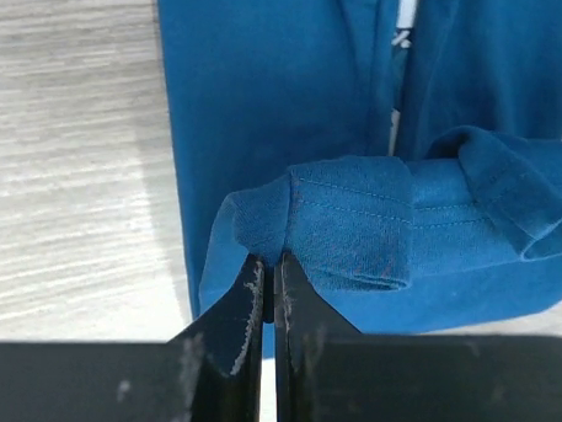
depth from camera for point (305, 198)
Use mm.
about 150 millimetres
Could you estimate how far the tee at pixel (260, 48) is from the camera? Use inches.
about 8.2 inches
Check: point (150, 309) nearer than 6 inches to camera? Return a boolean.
false
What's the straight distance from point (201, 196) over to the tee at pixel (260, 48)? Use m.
about 0.072 metres
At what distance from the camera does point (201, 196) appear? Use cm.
about 22.8 centimetres
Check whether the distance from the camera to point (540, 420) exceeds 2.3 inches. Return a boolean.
false
